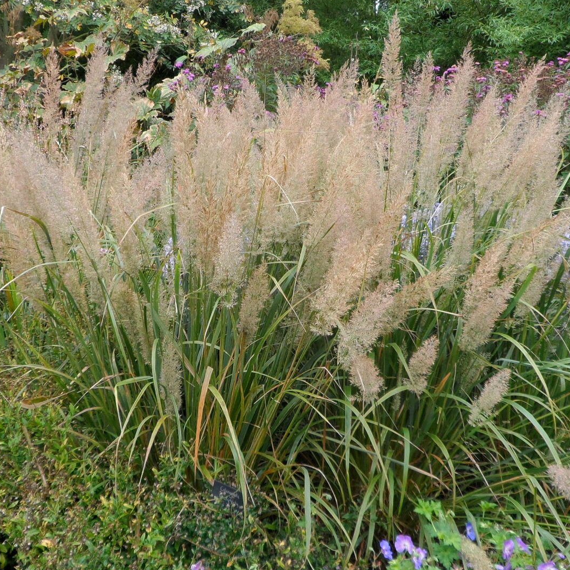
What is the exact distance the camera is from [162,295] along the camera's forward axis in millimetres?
1781

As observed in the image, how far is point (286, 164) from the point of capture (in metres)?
1.98

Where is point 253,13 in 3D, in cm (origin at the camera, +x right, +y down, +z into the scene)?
(-58, -493, 1060)

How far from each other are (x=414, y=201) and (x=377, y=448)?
1224 millimetres

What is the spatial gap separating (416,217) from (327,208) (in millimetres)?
802

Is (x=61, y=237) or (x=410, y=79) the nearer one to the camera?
(x=61, y=237)

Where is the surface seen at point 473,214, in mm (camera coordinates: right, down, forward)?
(732, -274, 2231)

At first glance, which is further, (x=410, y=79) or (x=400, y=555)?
(x=410, y=79)

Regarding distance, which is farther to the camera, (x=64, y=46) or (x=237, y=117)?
(x=64, y=46)

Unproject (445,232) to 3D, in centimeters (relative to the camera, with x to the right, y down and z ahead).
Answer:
(68, -22, 243)

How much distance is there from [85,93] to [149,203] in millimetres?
555

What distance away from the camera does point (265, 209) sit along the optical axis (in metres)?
1.75

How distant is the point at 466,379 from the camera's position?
1.97 metres

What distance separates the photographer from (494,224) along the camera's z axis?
2485 millimetres

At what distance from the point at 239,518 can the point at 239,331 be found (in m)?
0.55

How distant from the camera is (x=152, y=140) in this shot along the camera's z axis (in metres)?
5.01

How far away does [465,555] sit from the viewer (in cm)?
163

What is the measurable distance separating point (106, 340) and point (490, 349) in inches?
56.0

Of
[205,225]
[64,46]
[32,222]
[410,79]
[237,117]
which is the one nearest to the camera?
[205,225]

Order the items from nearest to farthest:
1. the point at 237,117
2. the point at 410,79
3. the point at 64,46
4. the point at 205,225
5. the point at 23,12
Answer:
the point at 205,225 → the point at 237,117 → the point at 410,79 → the point at 64,46 → the point at 23,12

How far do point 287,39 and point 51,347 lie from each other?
4.77 metres

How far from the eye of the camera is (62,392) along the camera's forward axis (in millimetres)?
2055

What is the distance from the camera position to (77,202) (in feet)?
5.61
